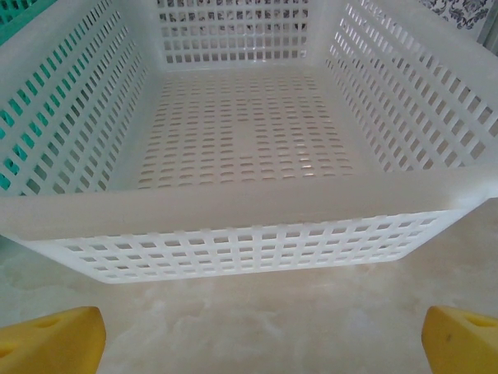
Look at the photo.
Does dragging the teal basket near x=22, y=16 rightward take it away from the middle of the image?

no

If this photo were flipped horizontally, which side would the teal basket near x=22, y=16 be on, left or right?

right

